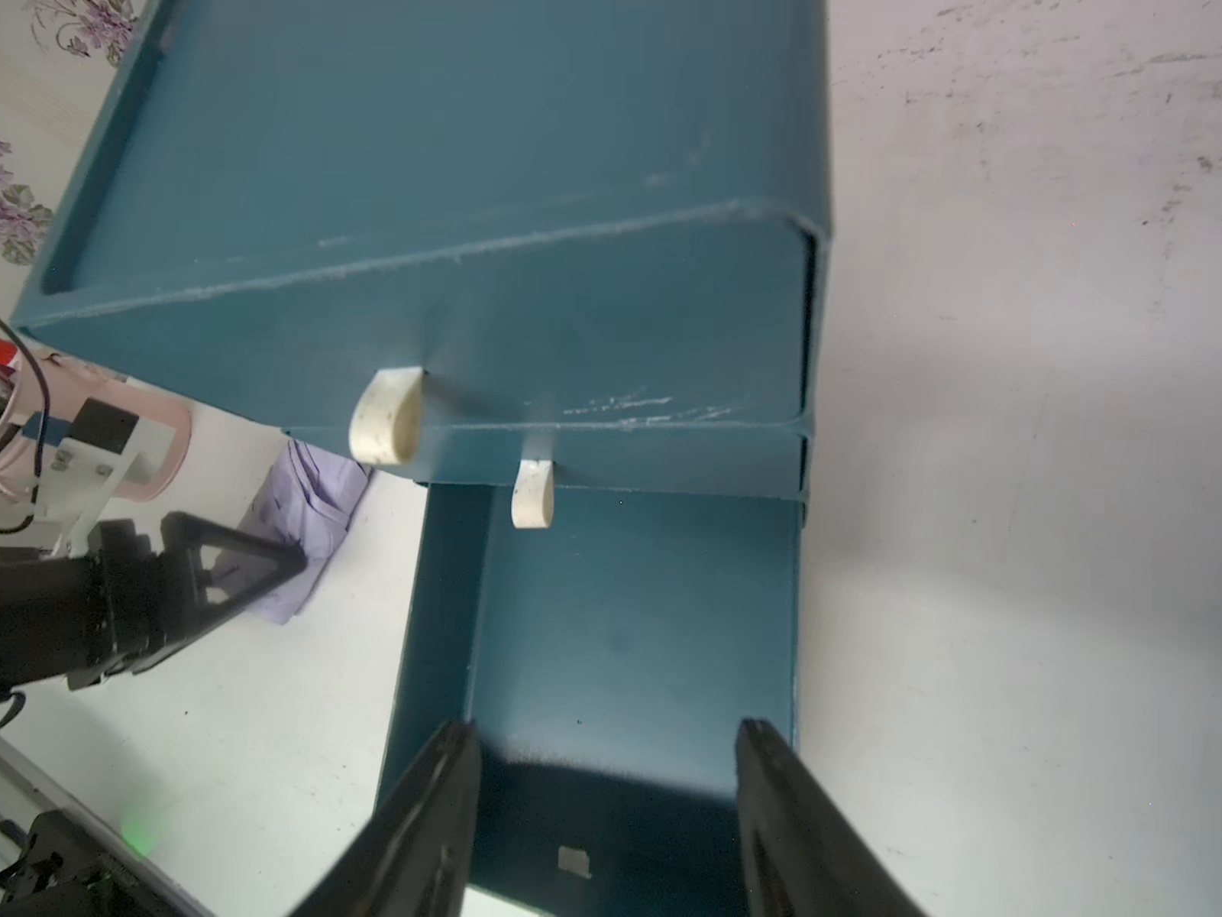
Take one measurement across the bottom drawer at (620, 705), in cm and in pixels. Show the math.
Actual size ≈ 18.8 cm
Endpoints: (397, 694), (794, 714)
Apparent size = sqrt((794 - 397)^2 + (714 - 694)^2) = 398 px
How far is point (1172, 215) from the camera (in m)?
0.237
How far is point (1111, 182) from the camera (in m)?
0.249
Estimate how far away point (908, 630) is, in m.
0.229
